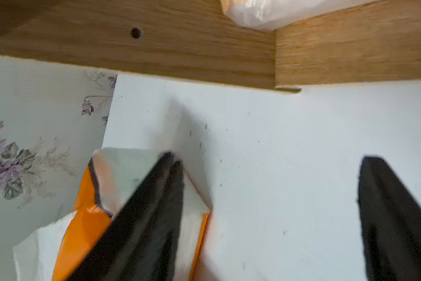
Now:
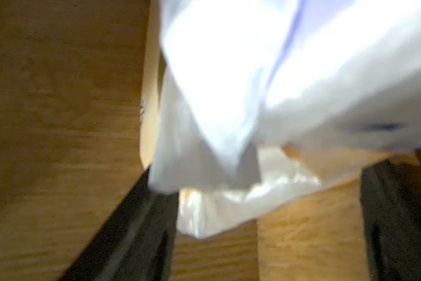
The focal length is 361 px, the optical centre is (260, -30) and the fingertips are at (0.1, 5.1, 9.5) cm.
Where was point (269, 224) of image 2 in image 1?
[292, 26]
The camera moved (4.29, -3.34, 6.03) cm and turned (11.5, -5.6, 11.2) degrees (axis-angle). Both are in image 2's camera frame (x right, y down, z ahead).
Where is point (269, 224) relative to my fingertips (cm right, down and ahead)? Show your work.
Same point in image 1: (292, 26)
Lens distortion: small
With the camera's turn undone = (292, 26) rotated by (-11.5, 5.6, -11.2) degrees = (349, 93)
Disparity in y = 93 - 224 = -131 px
Pixels from centre = 93 - (-30) = 123 px
Depth = (focal length * move down - pixels from centre * move ahead) / disparity = (361 * (-3.34) - 123 * 6.03) / (-131) = (-1205.74 - 741.69) / (-131) = -1947.43 / (-131) = 14.9 cm
Right of the camera ~ 0.4 cm
Down from the camera ~ 9.8 cm
From the fingertips = (right, down, depth) - fingertips = (0.4, 9.8, 14.9) - (0.1, 5.1, 9.5) = (0.3, 4.7, 5.4) cm
If I closed now, would that point be between the fingertips? no
